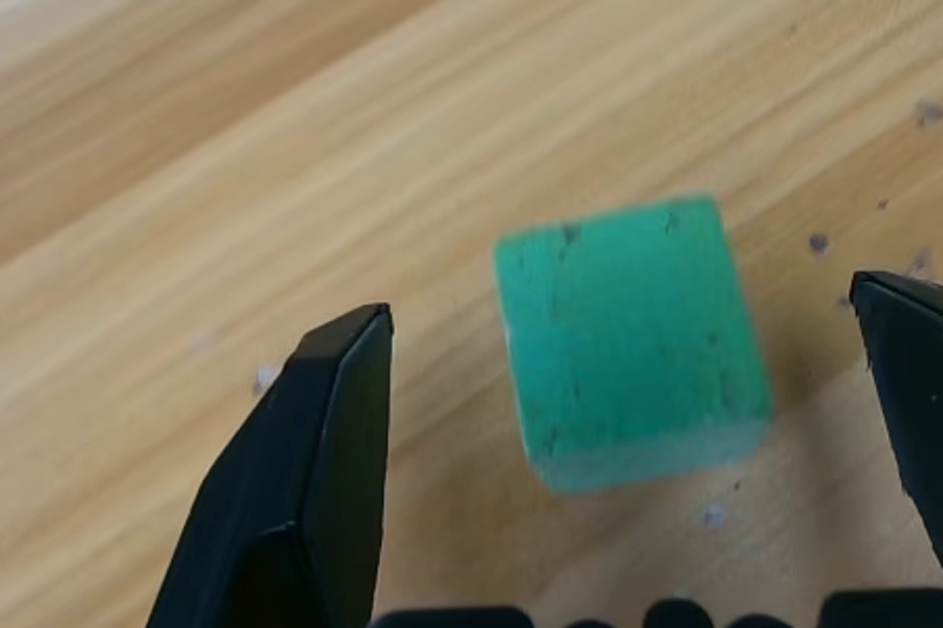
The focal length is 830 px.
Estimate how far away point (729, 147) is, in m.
0.189
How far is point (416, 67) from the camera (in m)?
0.212
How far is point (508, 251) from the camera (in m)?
0.140
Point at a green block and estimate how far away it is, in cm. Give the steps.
Pixel: (631, 336)
Endpoints: (511, 370), (750, 321)
Apparent size = sqrt((750 - 511)**2 + (370 - 321)**2) = 244 px
Actual size ~ 3.9 cm
Distance = focal length * actual size / apparent size = 830 * 3.9 / 244 = 13.3 cm
